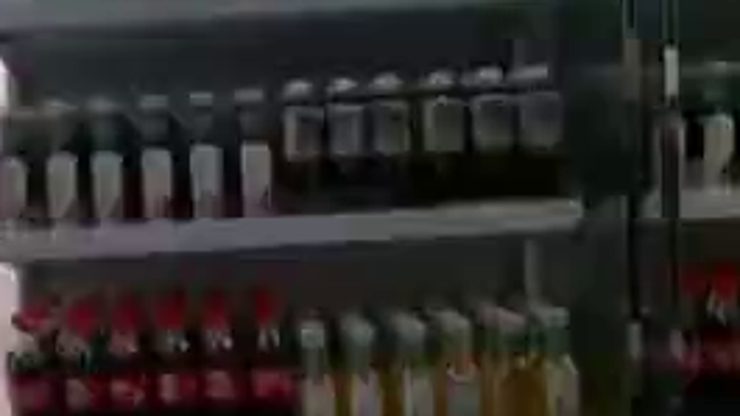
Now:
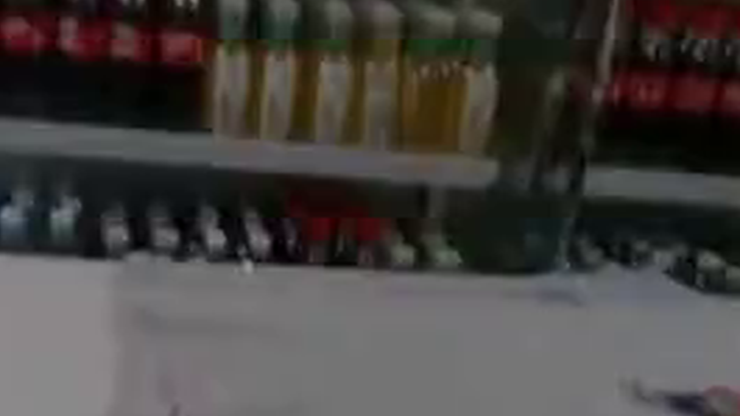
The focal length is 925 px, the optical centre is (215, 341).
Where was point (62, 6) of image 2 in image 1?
[159, 364]
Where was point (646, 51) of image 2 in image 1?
[716, 318]
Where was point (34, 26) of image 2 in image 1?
[135, 385]
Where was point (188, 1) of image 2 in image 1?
[271, 340]
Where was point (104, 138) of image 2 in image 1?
out of view
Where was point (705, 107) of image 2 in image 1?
out of view
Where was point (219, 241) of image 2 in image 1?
out of view
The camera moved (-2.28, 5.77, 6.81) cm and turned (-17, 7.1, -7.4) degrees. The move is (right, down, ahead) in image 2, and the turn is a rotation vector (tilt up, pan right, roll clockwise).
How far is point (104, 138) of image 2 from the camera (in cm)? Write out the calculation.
In image 1: out of view, so can't triangulate
Depth ≈ 125.6 cm
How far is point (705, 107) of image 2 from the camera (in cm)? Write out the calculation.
In image 1: out of view, so can't triangulate
Depth ≈ 135.9 cm
